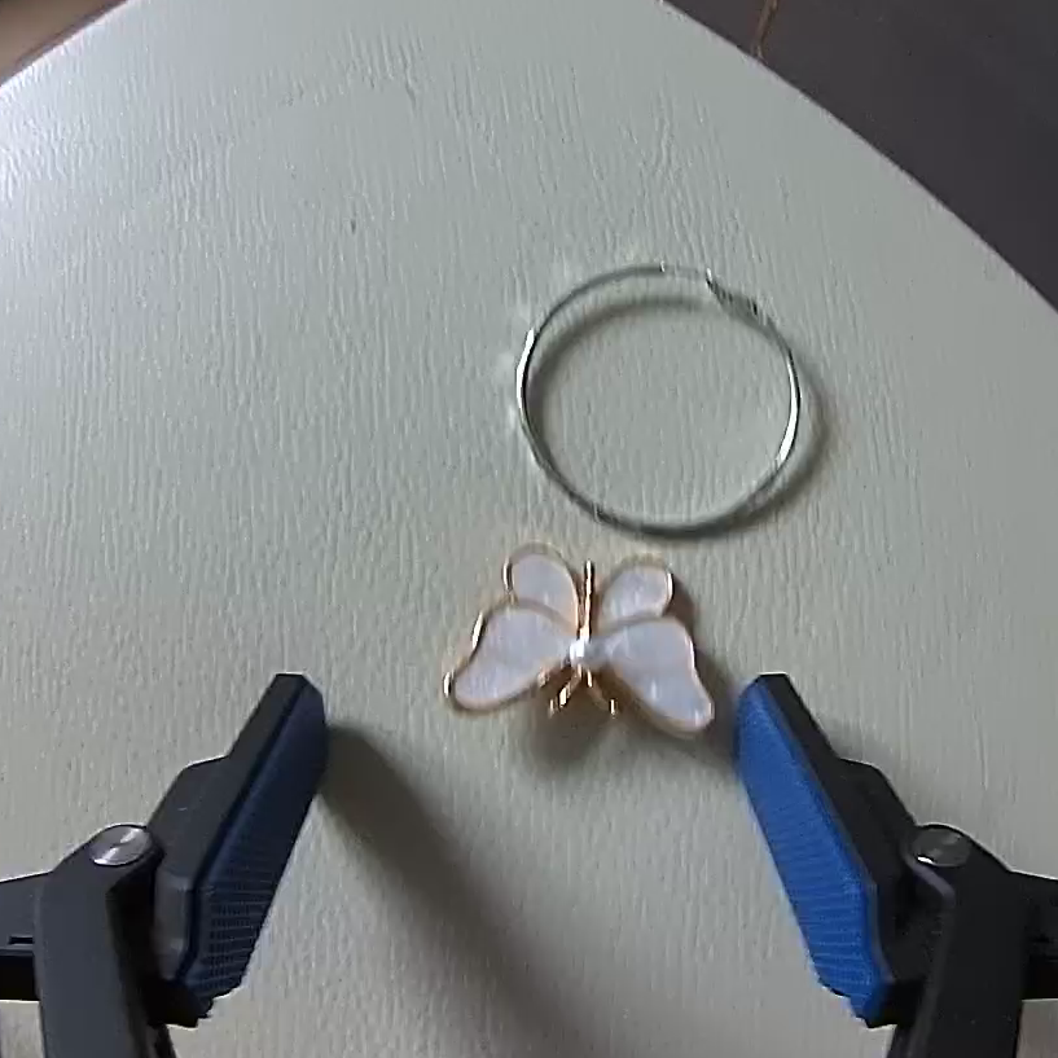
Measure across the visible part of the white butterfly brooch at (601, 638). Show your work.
Physical size ~ 3.5 cm
Opposite edges: (475, 625), (693, 648)
Size in the image = sqrt((693 - 475)**2 + (648 - 625)**2) = 219 px
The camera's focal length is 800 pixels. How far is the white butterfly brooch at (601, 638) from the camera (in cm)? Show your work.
Distance = focal length * physical size / size in the image = 800 * 3.5 / 219 = 12.8 cm
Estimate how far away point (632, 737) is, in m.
0.12
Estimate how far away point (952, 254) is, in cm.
15.2
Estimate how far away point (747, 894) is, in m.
0.11
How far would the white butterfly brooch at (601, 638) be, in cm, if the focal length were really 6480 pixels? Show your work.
Distance = focal length * physical size / size in the image = 6480 * 3.5 / 219 = 103.6 cm
